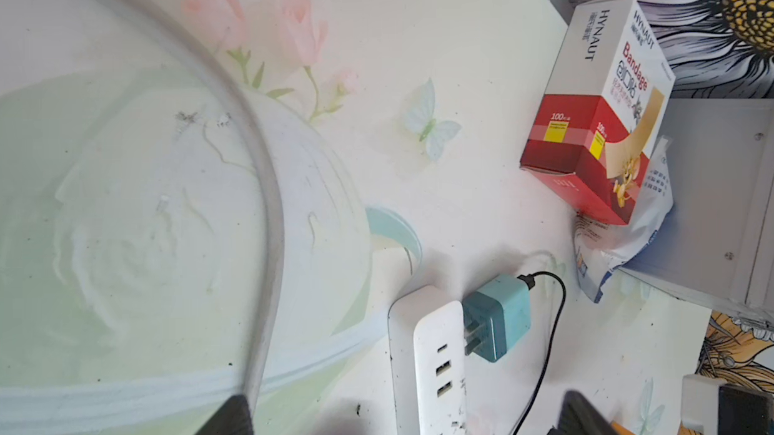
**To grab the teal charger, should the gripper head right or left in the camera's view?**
right

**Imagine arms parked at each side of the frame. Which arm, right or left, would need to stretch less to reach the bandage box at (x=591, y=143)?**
right

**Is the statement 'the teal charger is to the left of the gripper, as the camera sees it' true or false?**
false

